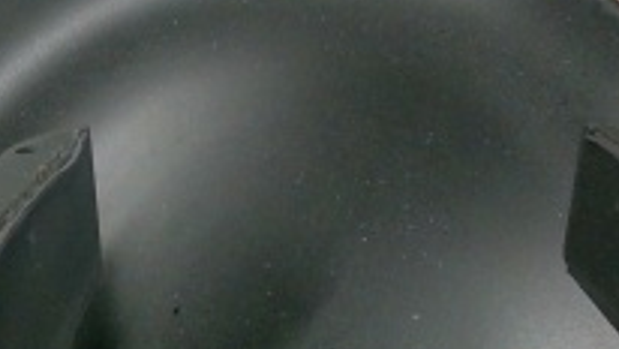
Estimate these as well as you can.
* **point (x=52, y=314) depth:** 8.1cm
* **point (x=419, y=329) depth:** 14.1cm
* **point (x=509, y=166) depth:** 15.9cm
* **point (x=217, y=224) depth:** 13.5cm
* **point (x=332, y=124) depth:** 14.9cm
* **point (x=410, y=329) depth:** 14.0cm
